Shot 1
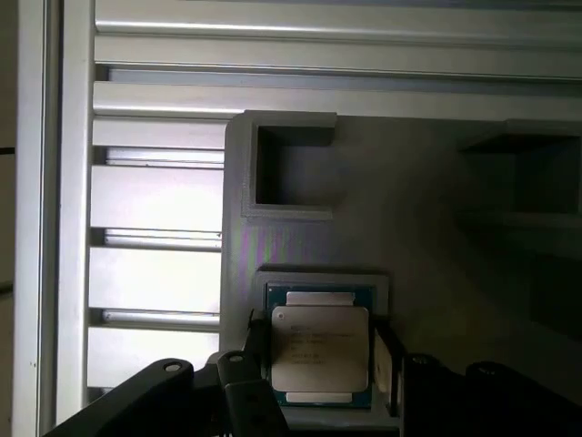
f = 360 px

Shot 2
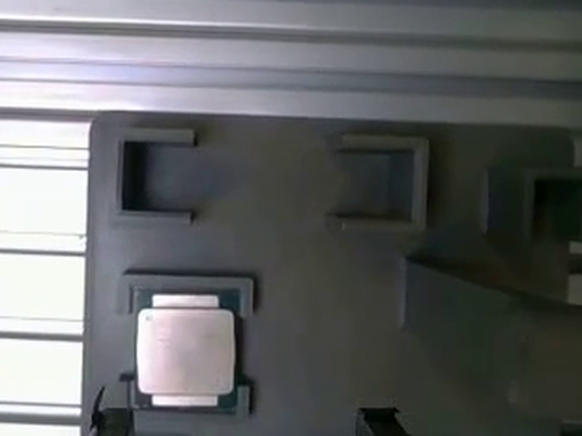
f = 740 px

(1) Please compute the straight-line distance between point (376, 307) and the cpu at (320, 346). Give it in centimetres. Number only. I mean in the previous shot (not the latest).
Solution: 3.0
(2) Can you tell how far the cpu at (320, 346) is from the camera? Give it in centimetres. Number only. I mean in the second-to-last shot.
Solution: 15.5
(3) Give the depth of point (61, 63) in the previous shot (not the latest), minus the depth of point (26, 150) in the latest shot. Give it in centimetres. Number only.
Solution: -15.1
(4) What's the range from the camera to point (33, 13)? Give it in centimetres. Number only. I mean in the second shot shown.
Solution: 32.2
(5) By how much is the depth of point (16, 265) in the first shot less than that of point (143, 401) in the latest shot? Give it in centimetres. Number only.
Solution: 14.6
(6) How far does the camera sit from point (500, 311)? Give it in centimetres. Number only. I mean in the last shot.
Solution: 22.5
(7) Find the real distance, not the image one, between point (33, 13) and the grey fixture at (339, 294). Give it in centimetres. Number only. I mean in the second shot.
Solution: 18.8
